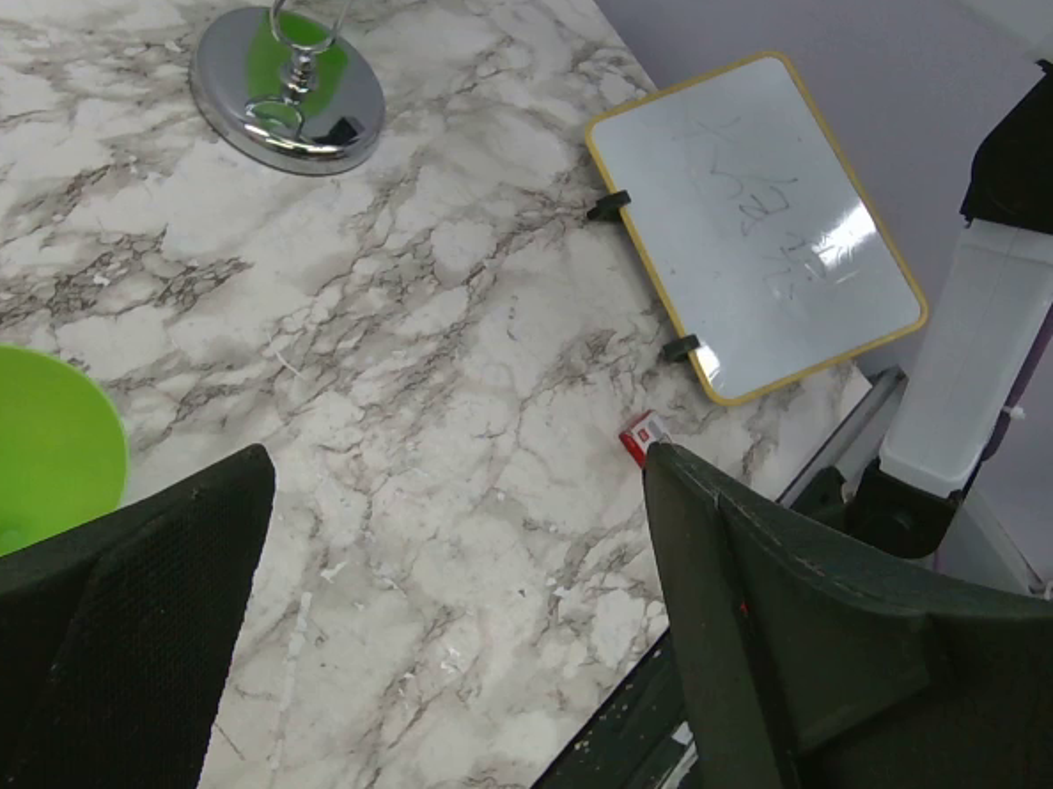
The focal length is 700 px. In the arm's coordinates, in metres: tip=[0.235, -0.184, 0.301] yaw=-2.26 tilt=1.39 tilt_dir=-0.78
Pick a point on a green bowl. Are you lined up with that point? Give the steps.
Green bowl: pixel (22, 444)
Spot straight below the gripper: (232, 633)
Gap right in the image ~ -0.106 m
Gap up in the image ~ 0.053 m
Image right, in the arm's axes = (cos(yaw), sin(yaw)) = (cos(-2.26), sin(-2.26)) = (-0.636, -0.772)
Image up, in the arm's axes = (-sin(yaw), cos(yaw)) = (0.772, -0.636)
Move = gap right * image right + gap up * image up = -0.106 * (-0.636, -0.772) + 0.053 * (0.772, -0.636) = (0.108, 0.048) m
Target = tip + move = (0.235, -0.184) + (0.108, 0.048) = (0.343, -0.136) m
Distance to move = sqrt(0.108**2 + 0.048**2) = 0.118 m
Lined up (within 0.02 m)? 0.118 >= 0.02, so no
